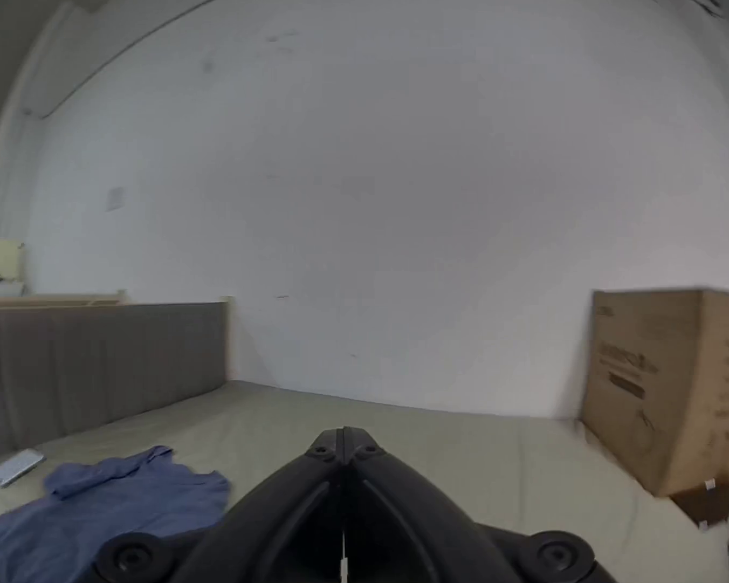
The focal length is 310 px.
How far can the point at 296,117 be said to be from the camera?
1.271m

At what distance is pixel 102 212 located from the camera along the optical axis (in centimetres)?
163.0

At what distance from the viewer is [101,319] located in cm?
63.7

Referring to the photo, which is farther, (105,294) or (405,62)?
(105,294)

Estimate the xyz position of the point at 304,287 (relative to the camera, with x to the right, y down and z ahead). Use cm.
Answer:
(-24.5, -1.9, 124.7)

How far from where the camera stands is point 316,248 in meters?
1.237

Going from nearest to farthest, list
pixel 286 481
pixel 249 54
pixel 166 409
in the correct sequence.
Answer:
1. pixel 286 481
2. pixel 166 409
3. pixel 249 54

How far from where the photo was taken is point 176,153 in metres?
1.452

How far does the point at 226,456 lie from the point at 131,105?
100.24 inches

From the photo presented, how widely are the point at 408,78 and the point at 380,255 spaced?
82.3 cm

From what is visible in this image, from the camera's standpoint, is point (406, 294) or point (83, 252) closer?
point (406, 294)

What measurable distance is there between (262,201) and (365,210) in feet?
1.586

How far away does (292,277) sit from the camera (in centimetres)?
125.9

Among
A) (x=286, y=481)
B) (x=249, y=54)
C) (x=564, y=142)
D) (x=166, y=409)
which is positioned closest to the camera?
(x=286, y=481)

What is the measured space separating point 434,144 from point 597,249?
768 millimetres

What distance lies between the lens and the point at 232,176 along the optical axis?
4.414 ft

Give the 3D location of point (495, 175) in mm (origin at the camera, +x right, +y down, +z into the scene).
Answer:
(511, -452, 1074)

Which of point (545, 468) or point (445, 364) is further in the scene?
point (445, 364)

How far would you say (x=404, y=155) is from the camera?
45.53 inches

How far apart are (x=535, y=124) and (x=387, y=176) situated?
0.674 m

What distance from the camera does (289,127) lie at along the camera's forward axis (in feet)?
4.196

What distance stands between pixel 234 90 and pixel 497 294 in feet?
5.499

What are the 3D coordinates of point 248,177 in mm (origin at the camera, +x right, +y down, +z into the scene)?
(-542, -550, 1322)
